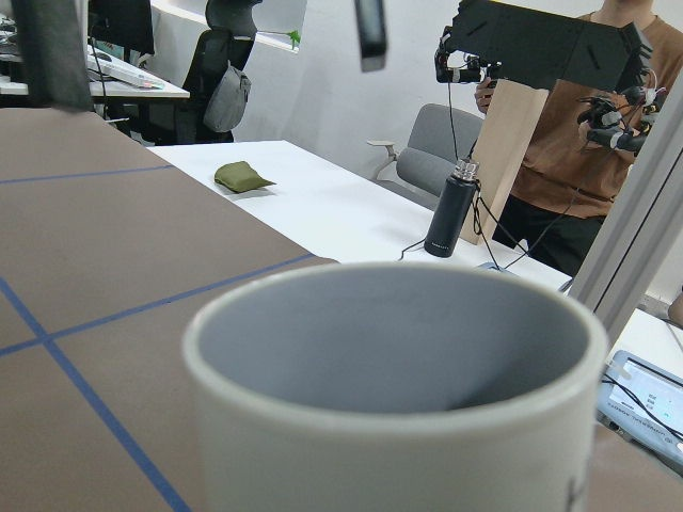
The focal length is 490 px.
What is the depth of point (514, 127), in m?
1.145
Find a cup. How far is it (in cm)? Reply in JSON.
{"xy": [401, 386], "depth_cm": 14.2}
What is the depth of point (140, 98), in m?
1.926
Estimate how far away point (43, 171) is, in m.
0.853
